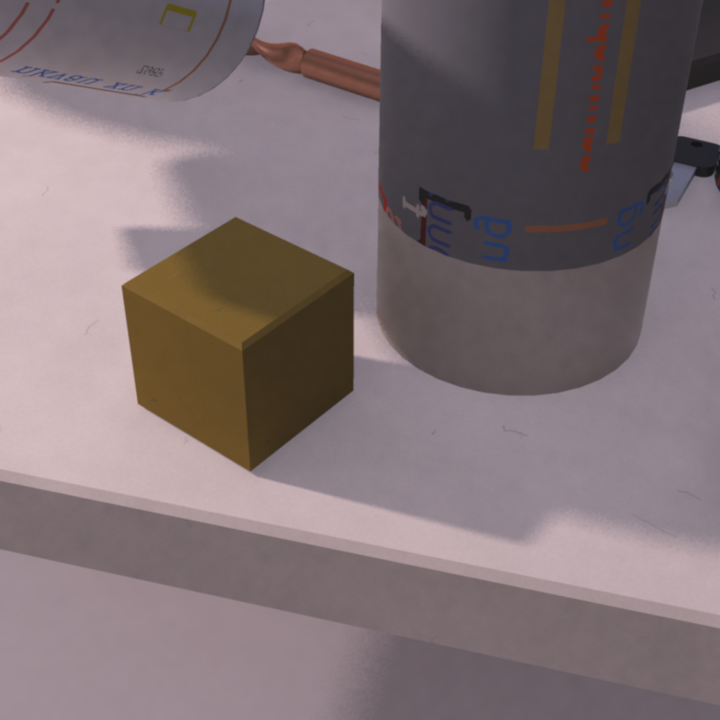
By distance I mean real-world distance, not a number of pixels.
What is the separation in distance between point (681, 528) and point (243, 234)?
5.10 inches

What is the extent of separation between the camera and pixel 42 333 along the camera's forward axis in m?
0.35

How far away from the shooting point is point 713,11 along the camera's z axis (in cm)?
49.7

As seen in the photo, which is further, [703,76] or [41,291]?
[703,76]

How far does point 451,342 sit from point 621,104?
78 millimetres

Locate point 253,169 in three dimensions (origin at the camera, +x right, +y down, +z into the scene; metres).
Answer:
(-0.036, -0.064, 0.421)

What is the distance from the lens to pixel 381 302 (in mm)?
347

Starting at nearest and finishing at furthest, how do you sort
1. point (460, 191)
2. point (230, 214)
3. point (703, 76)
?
point (460, 191)
point (230, 214)
point (703, 76)

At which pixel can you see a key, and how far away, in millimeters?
(690,166), 418 millimeters

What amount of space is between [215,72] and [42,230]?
0.251 feet

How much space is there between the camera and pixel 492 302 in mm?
312

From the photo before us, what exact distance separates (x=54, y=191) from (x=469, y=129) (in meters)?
0.18

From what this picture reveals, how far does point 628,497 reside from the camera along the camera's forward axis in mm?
301

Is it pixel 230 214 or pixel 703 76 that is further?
pixel 703 76

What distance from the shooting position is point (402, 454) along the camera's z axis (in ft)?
1.02

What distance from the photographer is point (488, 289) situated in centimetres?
31.1

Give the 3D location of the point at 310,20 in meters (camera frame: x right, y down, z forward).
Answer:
(-0.020, -0.140, 0.516)

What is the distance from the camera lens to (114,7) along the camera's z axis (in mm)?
308
